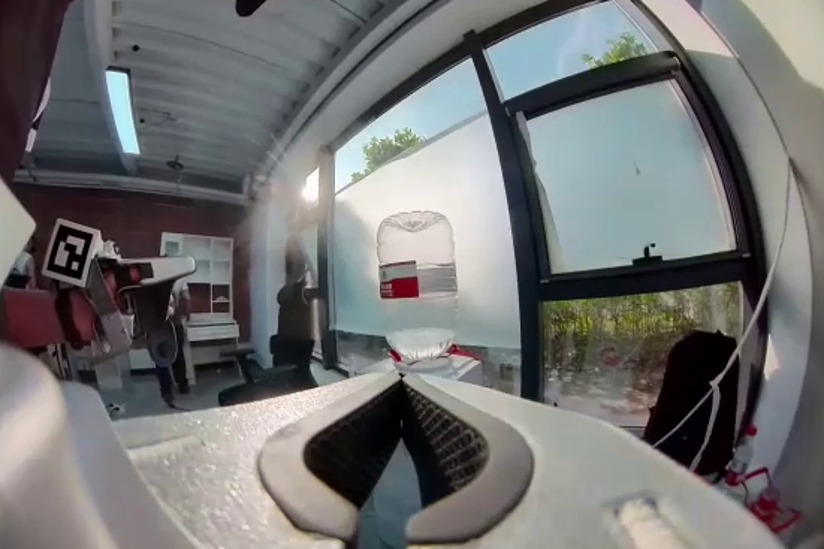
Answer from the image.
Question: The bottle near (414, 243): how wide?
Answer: 8.6 inches.

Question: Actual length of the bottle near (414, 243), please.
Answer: 16.2 inches.

